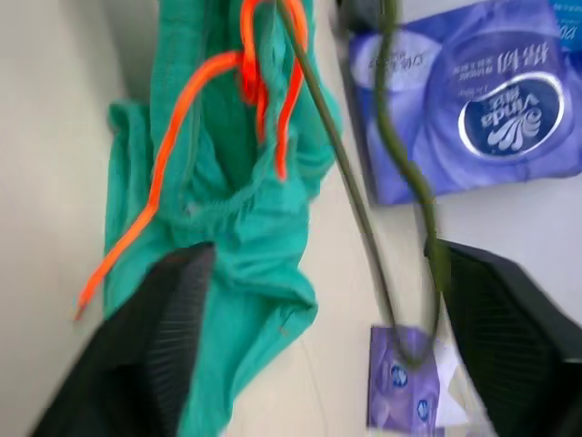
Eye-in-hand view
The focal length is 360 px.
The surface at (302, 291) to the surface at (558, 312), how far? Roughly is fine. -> ~191mm
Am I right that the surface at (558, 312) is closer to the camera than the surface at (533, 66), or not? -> yes
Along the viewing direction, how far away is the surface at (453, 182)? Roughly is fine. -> ~480mm
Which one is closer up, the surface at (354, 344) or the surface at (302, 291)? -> the surface at (302, 291)
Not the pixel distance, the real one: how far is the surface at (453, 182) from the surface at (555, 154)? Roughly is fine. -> ~128mm
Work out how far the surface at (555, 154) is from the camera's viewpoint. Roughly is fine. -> ~461mm
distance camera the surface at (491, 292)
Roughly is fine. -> ~73mm
